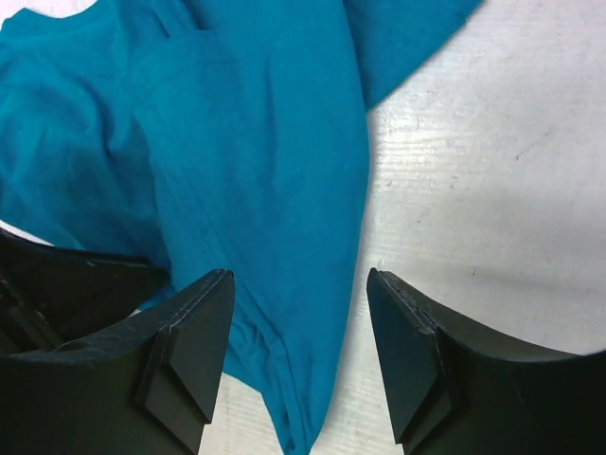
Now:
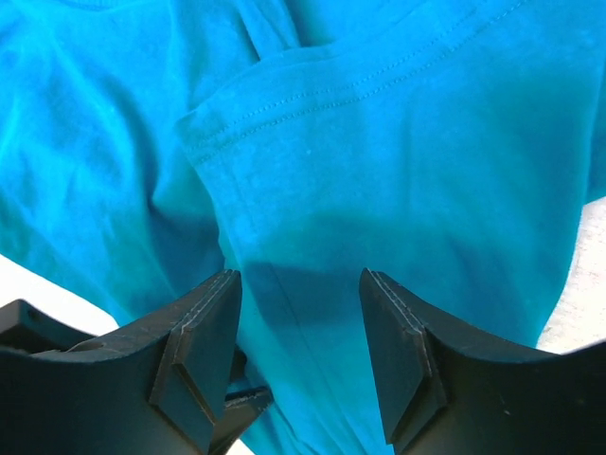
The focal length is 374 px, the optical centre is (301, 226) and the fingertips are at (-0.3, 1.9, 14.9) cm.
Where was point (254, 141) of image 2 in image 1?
[168, 85]
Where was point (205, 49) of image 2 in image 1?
[137, 36]
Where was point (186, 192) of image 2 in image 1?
[130, 138]
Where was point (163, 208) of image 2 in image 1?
[115, 152]
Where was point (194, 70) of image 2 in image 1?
[130, 49]
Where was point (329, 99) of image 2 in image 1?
[215, 57]
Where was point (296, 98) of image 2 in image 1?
[193, 55]
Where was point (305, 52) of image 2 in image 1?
[199, 32]
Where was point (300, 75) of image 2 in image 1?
[196, 43]
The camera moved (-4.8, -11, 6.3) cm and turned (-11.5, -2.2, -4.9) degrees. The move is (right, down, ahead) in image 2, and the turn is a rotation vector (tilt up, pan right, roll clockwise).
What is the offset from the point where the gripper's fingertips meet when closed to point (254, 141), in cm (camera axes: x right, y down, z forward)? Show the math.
Match in image 1: (168, 85)
Lens distortion: small
Without the rotation = (168, 85) rotated by (11.5, 2.2, 4.9) degrees = (188, -18)
Disparity in y = -18 - 141 = -159 px
Pixels from centre = -18 - 226 = -244 px
Depth = (focal length * move down - pixels from centre * move ahead) / disparity = (374 * (-11) - (-244) * 6.3) / (-159) = (-4114 - (-1537.2)) / (-159) = -2576.8 / (-159) = 16.2 cm
Right of the camera = (x - centre x) * depth / focal length = (254 - 301) * 16.2 / 374 = -2.0 cm
Down from the camera = (y - centre y) * depth / focal length = (141 - 226) * 16.2 / 374 = -3.7 cm
Offset = (right, down, depth) - fingertips = (-2.0, -3.7, 16.2) - (-0.3, 1.9, 14.9) = (-1.7, -5.6, 1.3) cm
Between the fingers? no
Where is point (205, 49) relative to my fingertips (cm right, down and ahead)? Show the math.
Match in image 1: (137, 36)
Lens distortion: small
Without the rotation = (137, 36) rotated by (11.5, 2.2, 4.9) degrees = (154, -82)
Disparity in y = -82 - 49 = -131 px
Pixels from centre = -82 - 226 = -308 px
Depth = (focal length * move down - pixels from centre * move ahead) / disparity = (374 * (-11) - (-308) * 6.3) / (-131) = (-4114 - (-1940.4)) / (-131) = -2173.6 / (-131) = 16.6 cm
Right of the camera = (x - centre x) * depth / focal length = (205 - 301) * 16.6 / 374 = -4.3 cm
Down from the camera = (y - centre y) * depth / focal length = (49 - 226) * 16.6 / 374 = -7.9 cm
Offset = (right, down, depth) - fingertips = (-4.3, -7.9, 16.6) - (-0.3, 1.9, 14.9) = (-4.0, -9.8, 1.7) cm
Between the fingers? no
